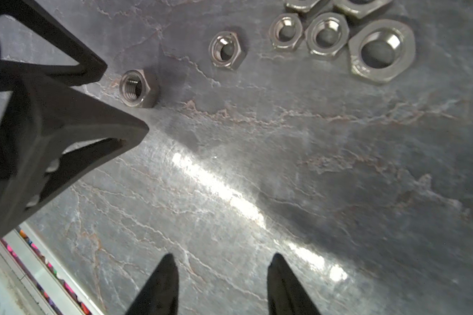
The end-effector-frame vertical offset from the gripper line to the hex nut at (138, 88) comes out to 4.0 centimeters up.
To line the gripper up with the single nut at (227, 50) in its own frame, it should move 0.3 centimeters to the right and 6.6 centimeters up.
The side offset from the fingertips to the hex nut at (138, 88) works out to 5.7 centimeters to the left.
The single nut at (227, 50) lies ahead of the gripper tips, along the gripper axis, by 8.4 centimeters.
